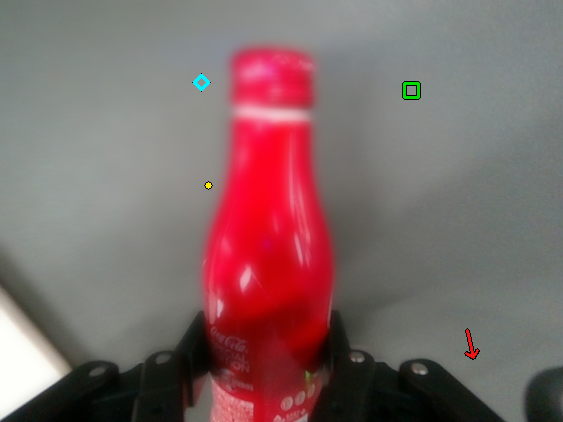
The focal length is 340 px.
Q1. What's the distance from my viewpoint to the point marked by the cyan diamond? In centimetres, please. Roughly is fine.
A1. From the viewpoint of this photo, the point marked by the cyan diamond is 15 centimetres away.

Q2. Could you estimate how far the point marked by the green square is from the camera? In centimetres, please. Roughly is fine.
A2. Along the camera's viewing axis, the point marked by the green square is 14 centimetres out.

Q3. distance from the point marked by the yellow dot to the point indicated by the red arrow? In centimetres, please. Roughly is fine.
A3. Taking depth into account, the point marked by the yellow dot and the point indicated by the red arrow are 16 centimetres apart.

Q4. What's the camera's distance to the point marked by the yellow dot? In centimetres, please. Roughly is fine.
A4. The point marked by the yellow dot is at a depth of 16 centimetres.

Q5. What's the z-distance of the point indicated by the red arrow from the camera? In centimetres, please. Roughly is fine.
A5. The distance between the lens and the point indicated by the red arrow is 18 centimetres.

